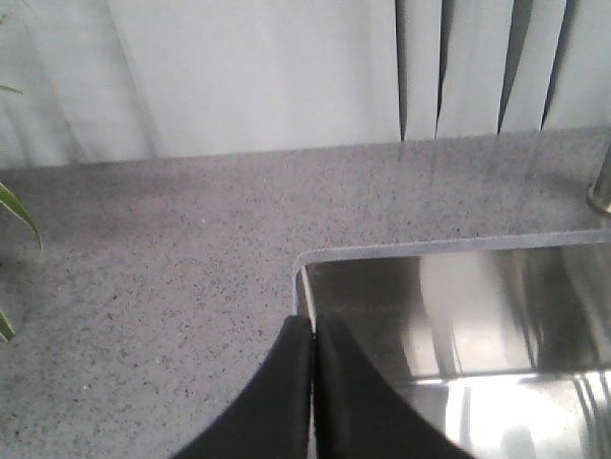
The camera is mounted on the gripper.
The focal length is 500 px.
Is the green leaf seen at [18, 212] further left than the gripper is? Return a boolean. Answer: True
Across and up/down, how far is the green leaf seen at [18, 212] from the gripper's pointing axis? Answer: 21.4 cm left, 5.9 cm down
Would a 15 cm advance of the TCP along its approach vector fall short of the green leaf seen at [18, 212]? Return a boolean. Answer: True
